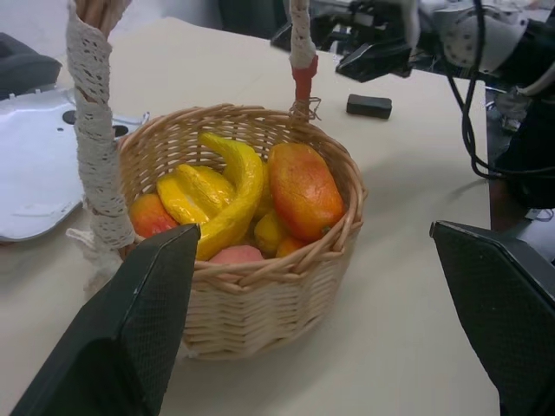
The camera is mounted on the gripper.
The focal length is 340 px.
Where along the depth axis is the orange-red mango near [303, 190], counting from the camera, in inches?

10.2 inches

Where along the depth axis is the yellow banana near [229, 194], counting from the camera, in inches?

11.2 inches

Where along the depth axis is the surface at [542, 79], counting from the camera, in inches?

12.3 inches

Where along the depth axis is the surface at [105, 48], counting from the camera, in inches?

5.1 inches

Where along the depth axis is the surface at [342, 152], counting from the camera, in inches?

10.8 inches

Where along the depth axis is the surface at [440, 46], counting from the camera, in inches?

12.5 inches

